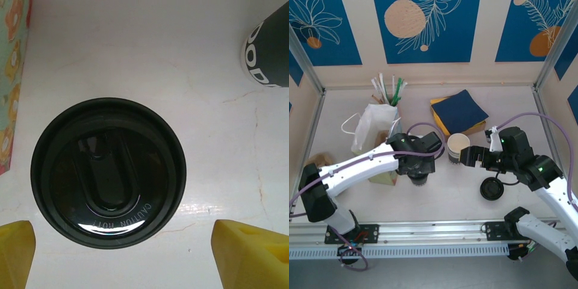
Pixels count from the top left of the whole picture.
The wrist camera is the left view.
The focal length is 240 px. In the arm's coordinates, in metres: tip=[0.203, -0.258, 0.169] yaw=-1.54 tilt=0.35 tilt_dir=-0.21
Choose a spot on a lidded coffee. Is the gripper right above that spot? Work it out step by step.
Lidded coffee: at (108, 172)
Where the gripper would land: (117, 204)
Offset right in the image ≈ -0.004 m
Offset up in the image ≈ 0.017 m
Image right, in the arm's axes = (cos(yaw), sin(yaw)) = (cos(-1.54), sin(-1.54)) = (0.031, -1.000)
Image up, in the arm's axes = (-sin(yaw), cos(yaw)) = (1.000, 0.031)
Move = offset right × image right + offset up × image up = -0.004 × (0.031, -1.000) + 0.017 × (1.000, 0.031) = (0.017, 0.005) m
Target = tip + move = (0.203, -0.258) + (0.017, 0.005) = (0.220, -0.253) m
Distance to move = √(0.017² + 0.005²) = 0.018 m
Lined up (within 0.02 m)? 0.018 < 0.02, so yes
